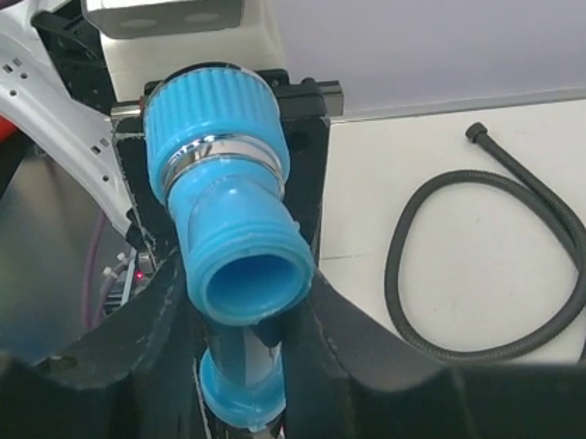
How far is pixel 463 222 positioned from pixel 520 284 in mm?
88

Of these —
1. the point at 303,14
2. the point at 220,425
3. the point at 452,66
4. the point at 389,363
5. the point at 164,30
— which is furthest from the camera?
the point at 452,66

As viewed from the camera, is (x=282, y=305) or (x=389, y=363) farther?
(x=282, y=305)

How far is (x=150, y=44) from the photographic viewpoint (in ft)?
0.560

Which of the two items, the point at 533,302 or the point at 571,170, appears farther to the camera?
the point at 571,170

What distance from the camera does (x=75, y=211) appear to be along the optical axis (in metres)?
0.681

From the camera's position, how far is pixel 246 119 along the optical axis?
0.124 metres

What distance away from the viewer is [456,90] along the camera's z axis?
0.781m

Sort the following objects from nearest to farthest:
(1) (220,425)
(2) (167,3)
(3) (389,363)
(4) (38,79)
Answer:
(3) (389,363) < (2) (167,3) < (1) (220,425) < (4) (38,79)

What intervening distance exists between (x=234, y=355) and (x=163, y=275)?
0.028 metres

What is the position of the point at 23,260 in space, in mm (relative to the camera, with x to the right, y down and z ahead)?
(-327, 50, 638)

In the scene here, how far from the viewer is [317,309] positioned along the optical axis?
3.96 inches

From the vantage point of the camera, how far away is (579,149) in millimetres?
649

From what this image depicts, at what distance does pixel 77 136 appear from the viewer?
17.62 inches

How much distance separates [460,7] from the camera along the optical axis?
0.676 meters

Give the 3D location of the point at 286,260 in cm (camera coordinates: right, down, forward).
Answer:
(-0.1, 0.8, 10.5)

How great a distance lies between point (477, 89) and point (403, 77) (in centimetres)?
10.8

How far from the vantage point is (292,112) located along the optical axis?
0.565 ft

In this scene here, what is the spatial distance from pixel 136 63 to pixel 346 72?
1.993 feet

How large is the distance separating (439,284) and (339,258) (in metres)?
0.103

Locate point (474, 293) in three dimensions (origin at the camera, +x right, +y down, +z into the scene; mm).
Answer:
(175, 71, 550)

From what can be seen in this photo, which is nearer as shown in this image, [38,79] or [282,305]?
[282,305]

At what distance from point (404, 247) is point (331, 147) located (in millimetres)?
173
